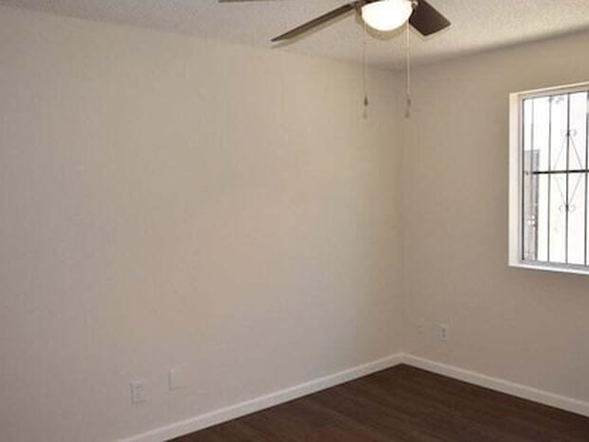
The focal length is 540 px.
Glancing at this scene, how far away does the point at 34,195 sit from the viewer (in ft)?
9.43

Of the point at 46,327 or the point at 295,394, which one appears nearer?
the point at 46,327

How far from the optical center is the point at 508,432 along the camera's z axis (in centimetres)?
331

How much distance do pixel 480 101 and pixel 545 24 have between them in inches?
32.8

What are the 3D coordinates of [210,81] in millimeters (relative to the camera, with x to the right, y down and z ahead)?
(-532, -888, 3474)

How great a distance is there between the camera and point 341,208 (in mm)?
4217

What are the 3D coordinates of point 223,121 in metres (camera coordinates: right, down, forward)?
(-0.46, -0.65, 3.55)

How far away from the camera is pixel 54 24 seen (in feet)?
9.54

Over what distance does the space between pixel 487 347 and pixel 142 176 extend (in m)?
2.80

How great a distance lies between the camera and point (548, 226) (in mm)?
3865

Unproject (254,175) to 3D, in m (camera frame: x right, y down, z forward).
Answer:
(-0.27, -0.31, 3.71)

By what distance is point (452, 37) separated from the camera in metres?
3.50

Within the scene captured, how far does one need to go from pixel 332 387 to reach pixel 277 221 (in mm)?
1381

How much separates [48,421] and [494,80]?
3.61m

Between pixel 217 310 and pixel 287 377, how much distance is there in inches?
31.5

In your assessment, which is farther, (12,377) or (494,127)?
(494,127)

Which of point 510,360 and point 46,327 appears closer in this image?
point 46,327

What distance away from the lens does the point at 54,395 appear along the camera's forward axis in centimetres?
295

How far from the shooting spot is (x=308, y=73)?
3962 millimetres

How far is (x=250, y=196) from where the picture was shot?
369 centimetres

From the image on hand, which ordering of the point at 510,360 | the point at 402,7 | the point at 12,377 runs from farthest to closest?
the point at 510,360
the point at 12,377
the point at 402,7

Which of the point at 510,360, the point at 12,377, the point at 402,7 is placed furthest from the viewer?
the point at 510,360

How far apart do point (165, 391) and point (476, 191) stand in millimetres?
2631
